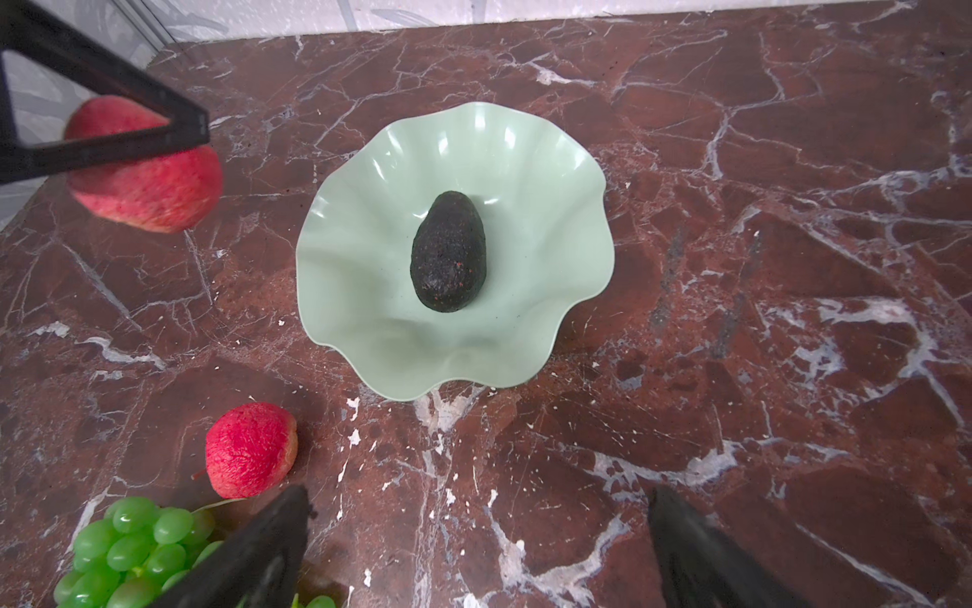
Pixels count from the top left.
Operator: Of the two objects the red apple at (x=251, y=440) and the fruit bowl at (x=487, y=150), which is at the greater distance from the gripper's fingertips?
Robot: The fruit bowl
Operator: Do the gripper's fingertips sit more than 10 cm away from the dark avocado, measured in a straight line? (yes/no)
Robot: Yes
